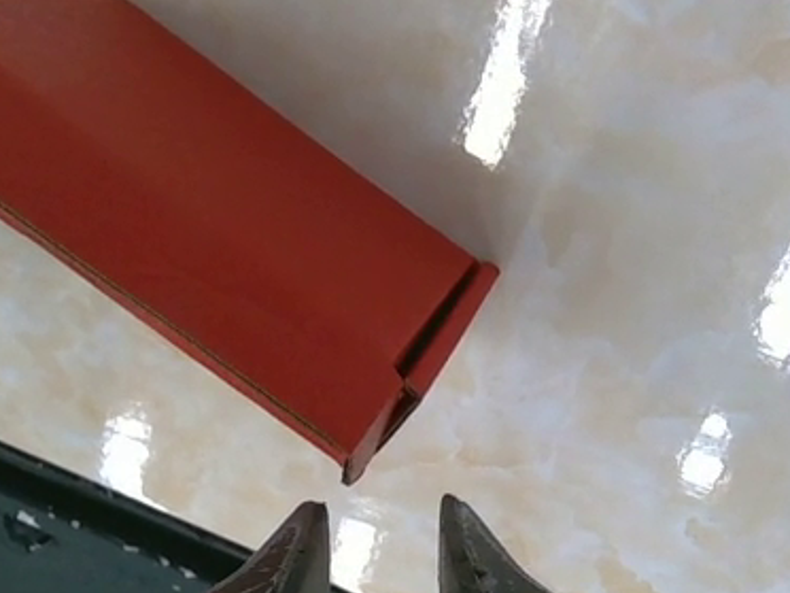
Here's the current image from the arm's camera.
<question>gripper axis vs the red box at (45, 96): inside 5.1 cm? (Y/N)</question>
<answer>N.</answer>
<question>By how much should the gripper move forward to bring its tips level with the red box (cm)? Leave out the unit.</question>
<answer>6.4</answer>
